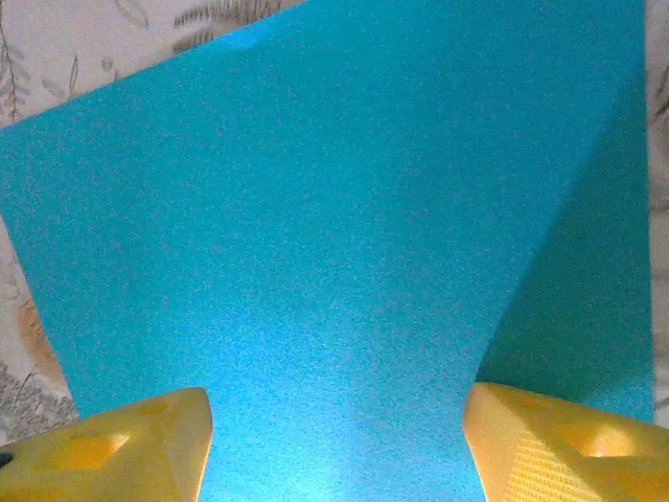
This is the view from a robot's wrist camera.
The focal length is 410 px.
- What's the camera depth reading for the fern-print table cover @ (66,47)?
[1] 45.4 centimeters
[2] 11.2 centimeters
[3] 22.6 centimeters
- 2
- camera image wise should i go up or down to be aiming at the fern-print table cover @ (66,47)
[1] down
[2] up
- 2
- The fern-print table cover @ (66,47): left or right of the hand?
[1] left
[2] right
- 1
- Q: lateral offset of the teal paper sheet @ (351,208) from the end effector's fingertips.
- Right by 0.2 centimeters.
- As viewed from the wrist camera, by how much is the teal paper sheet above or below the gripper's line?
[1] up by 4.2 centimeters
[2] down by 4.2 centimeters
- 1
- Along the approach direction, how far must the gripper still advance to reach the teal paper sheet?
[1] 1.6 centimeters
[2] 3.1 centimeters
- 1
